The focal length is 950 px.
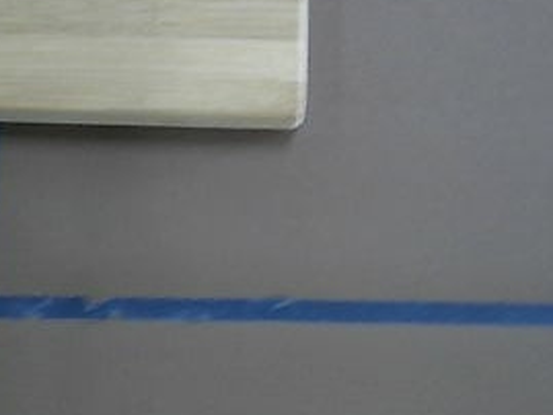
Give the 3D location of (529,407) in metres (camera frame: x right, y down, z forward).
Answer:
(0.108, 0.086, 0.416)

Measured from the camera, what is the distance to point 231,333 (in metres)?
0.413

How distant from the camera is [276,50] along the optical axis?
422 millimetres

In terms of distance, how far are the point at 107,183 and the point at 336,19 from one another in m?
0.131

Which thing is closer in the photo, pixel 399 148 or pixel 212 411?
pixel 212 411

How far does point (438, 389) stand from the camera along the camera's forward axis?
41.5cm

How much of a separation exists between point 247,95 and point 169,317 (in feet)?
0.338

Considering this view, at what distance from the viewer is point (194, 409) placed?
40.5cm

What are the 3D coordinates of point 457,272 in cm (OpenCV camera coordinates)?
(8.0, 2.9, 42.6)

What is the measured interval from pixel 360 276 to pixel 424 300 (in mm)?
30

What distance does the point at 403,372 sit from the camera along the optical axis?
16.34 inches

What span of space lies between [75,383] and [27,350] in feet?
0.082

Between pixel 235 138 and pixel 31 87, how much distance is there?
0.306 feet

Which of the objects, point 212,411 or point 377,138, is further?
point 377,138

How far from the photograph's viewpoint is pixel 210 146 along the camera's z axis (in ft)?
1.409

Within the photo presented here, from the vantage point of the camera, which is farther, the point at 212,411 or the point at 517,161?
the point at 517,161

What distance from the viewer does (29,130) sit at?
0.425 m

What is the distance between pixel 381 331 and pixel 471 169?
85mm

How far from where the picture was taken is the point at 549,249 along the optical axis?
43.1cm

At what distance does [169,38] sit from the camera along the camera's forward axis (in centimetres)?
42.0

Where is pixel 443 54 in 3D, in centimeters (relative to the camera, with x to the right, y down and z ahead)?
(7.7, -7.1, 44.6)
